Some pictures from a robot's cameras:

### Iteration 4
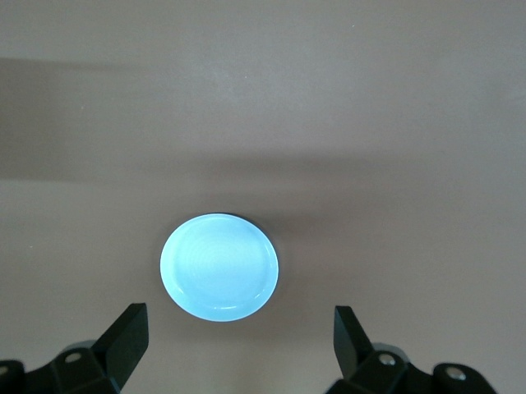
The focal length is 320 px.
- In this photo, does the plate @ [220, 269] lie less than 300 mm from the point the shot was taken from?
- No
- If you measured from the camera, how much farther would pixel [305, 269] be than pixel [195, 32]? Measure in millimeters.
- 85 mm
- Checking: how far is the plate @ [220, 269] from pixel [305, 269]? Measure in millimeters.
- 138 mm

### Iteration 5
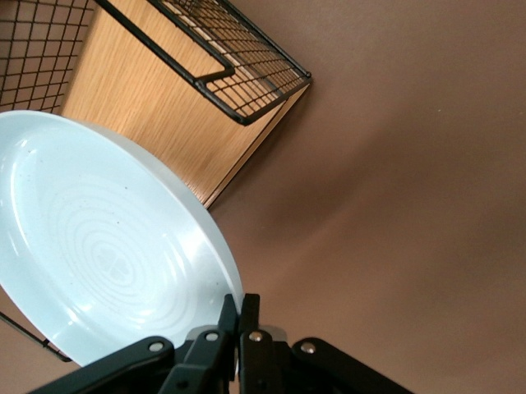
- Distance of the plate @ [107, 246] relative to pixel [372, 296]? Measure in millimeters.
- 402 mm
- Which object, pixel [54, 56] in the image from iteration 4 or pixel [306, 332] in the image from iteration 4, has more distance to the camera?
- Pixel [306, 332] in the image from iteration 4
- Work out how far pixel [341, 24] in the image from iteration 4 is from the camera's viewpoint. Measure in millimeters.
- 430 mm
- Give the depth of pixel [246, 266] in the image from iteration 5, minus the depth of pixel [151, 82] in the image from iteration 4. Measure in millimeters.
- 68 mm
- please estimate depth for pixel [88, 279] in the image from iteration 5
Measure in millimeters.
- 210 mm
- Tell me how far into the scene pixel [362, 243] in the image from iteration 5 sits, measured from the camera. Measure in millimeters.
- 444 mm
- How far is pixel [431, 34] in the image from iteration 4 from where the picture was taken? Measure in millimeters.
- 432 mm
